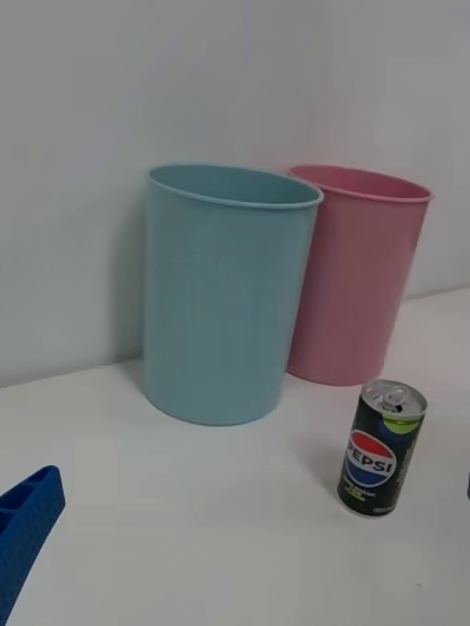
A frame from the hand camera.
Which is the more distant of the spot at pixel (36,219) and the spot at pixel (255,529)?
The spot at pixel (36,219).
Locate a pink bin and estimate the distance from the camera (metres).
(357,270), 0.55m
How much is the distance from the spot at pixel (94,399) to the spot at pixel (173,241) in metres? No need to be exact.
Approx. 0.18m.
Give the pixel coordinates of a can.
(381,449)
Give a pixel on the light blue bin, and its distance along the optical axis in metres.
(226,290), 0.45m
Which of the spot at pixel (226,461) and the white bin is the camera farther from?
There isn't a white bin in this view.
